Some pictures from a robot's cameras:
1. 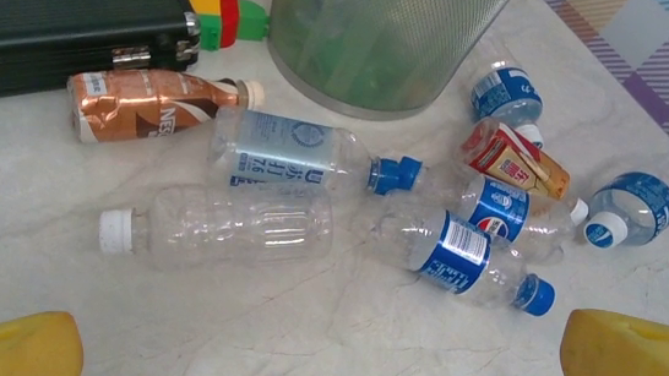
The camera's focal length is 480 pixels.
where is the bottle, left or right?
left
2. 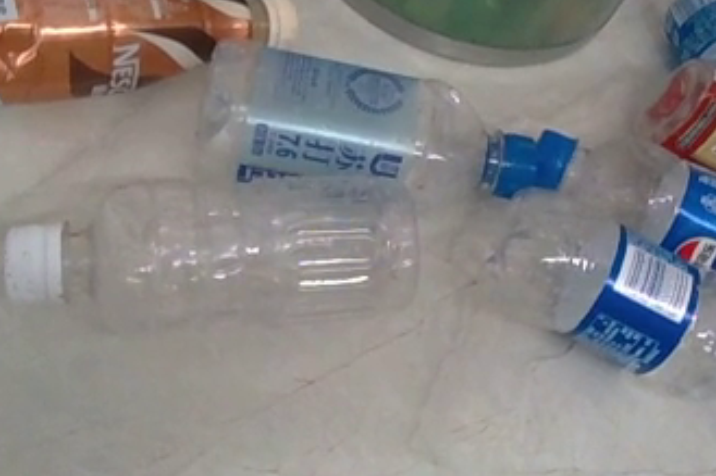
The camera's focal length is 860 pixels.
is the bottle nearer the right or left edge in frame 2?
left
